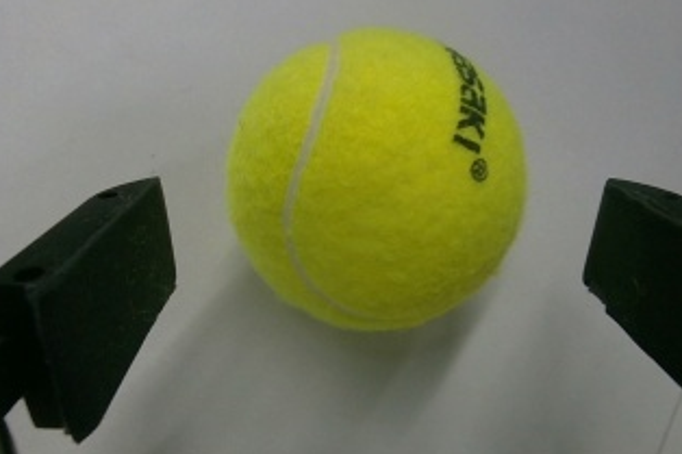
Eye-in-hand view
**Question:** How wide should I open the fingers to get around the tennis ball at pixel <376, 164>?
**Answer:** 5.6 cm

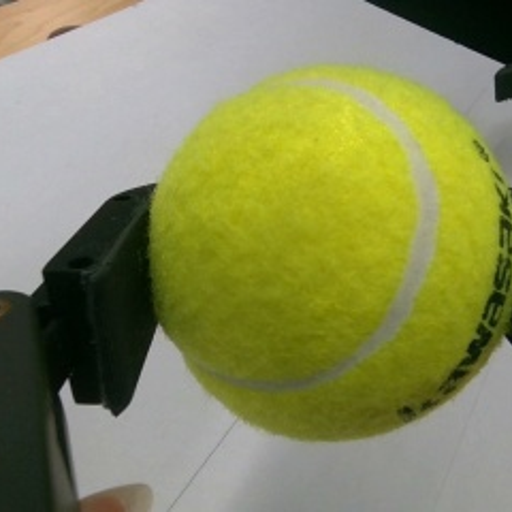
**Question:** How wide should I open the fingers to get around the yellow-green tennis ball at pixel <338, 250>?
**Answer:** 6.3 cm

